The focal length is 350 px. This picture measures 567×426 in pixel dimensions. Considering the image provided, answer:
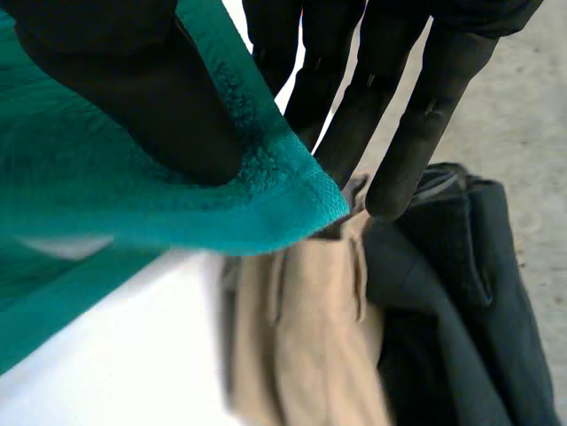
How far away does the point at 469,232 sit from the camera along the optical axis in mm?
171

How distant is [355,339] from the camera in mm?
177

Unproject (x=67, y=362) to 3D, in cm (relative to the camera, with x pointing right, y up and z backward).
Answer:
(-8.7, -6.2, -14.1)

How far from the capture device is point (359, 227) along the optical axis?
214mm

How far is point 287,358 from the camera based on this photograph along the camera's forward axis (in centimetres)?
18.0

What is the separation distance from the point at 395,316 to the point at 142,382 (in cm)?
13.9

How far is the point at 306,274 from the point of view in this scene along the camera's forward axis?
0.161 metres

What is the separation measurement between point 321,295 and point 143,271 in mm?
93

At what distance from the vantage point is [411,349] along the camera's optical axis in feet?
0.631

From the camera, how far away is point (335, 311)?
6.51 inches

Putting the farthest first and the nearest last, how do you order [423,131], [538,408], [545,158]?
[545,158], [538,408], [423,131]

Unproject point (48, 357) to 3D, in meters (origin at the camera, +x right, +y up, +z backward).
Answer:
(-0.091, -0.058, -0.136)

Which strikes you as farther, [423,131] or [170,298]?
[170,298]

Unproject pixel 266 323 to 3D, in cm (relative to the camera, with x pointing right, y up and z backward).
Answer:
(-0.8, -6.3, -19.6)

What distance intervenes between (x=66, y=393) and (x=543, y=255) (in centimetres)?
62.0

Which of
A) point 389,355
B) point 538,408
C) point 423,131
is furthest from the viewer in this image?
point 389,355

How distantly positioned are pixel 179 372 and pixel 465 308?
0.153m

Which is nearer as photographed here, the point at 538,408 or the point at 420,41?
the point at 538,408

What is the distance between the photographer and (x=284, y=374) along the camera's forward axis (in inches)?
7.19

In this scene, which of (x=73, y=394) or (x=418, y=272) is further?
(x=418, y=272)

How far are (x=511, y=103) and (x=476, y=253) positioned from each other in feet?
1.371

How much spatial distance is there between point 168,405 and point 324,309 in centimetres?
9.5

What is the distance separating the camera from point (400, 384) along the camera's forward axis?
194 millimetres
